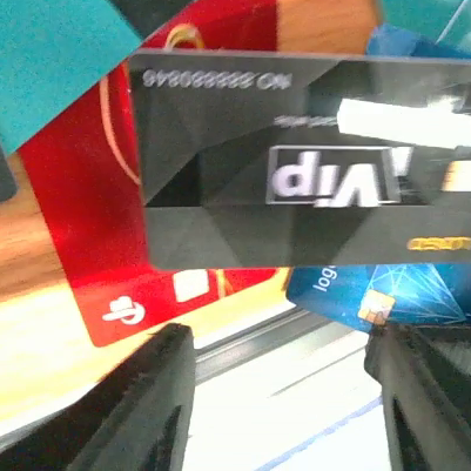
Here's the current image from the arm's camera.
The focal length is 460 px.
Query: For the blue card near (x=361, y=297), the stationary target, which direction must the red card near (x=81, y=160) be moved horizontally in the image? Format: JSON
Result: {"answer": "right"}
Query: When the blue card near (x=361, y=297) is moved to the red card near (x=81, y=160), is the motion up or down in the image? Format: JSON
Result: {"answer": "up"}
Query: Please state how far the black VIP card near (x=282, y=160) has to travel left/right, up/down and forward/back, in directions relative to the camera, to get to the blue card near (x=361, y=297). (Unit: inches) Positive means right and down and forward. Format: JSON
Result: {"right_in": 0.9, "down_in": 1.5, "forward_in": 1.6}
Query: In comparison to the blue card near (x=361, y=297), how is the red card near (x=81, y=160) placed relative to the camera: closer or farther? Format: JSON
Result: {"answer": "closer"}
